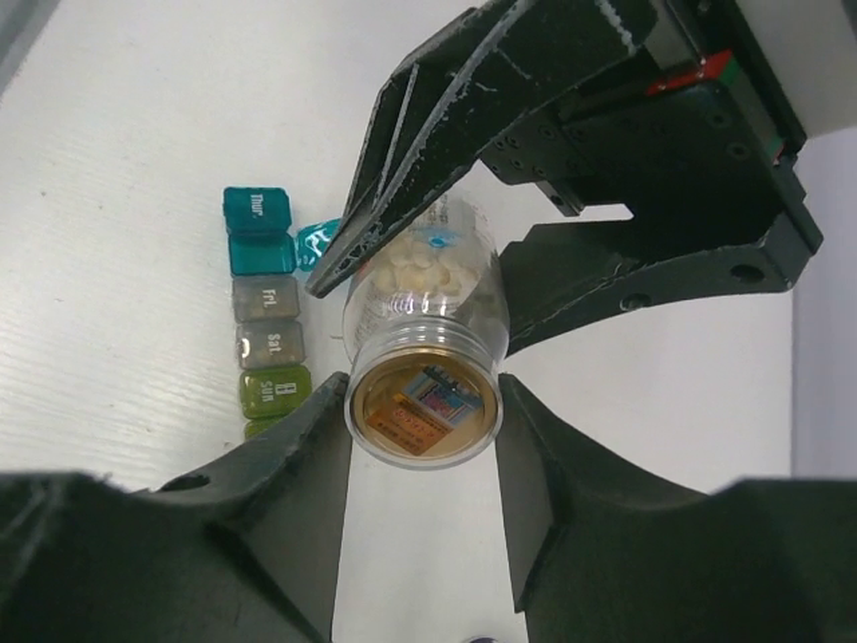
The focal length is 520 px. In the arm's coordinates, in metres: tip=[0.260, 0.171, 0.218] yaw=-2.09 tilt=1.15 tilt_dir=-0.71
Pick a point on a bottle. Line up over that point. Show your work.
Bottle: pixel (426, 314)
Spot straight below the gripper: (425, 387)
Gap right in the image ≈ -0.006 m
Gap up in the image ≈ 0.017 m
Image right, in the arm's axes = (cos(yaw), sin(yaw)) = (cos(-2.09), sin(-2.09)) = (-0.496, -0.868)
Image up, in the arm's axes = (-sin(yaw), cos(yaw)) = (0.868, -0.496)
Move = gap right × image right + gap up × image up = -0.006 × (-0.496, -0.868) + 0.017 × (0.868, -0.496) = (0.018, -0.003) m
Goal = tip + move = (0.260, 0.171) + (0.018, -0.003) = (0.278, 0.168) m
Distance to move = √(0.018² + (-0.003)²) = 0.018 m
Lined up before the move (within 0.02 m)? 0.018 < 0.02, so yes
